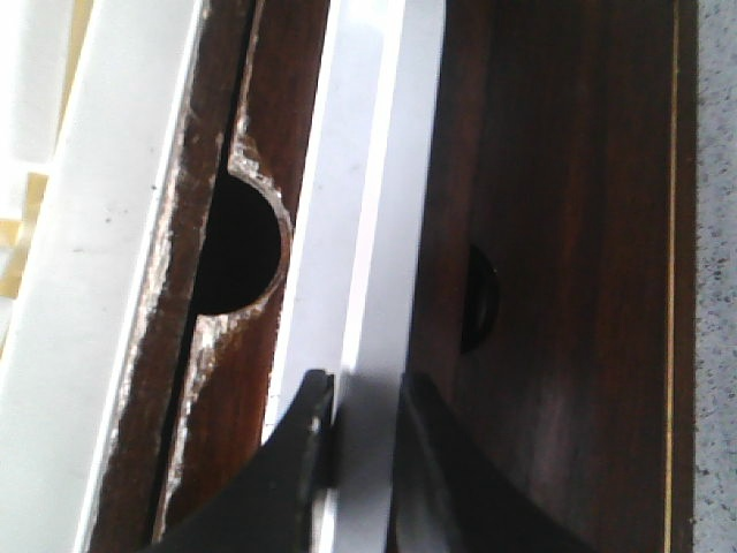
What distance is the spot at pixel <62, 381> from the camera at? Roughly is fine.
15 cm

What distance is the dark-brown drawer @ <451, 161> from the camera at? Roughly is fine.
20 cm

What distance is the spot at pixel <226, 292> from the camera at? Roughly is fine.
16 cm

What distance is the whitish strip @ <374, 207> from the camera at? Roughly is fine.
11 cm

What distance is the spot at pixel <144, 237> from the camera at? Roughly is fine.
16 cm

